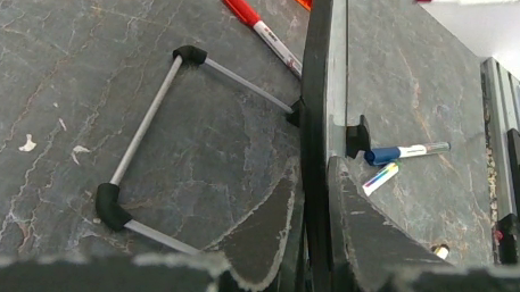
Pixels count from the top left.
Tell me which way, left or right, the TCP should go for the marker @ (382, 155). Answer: Right, I think.
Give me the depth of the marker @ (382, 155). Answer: It's roughly 0.430 meters from the lens.
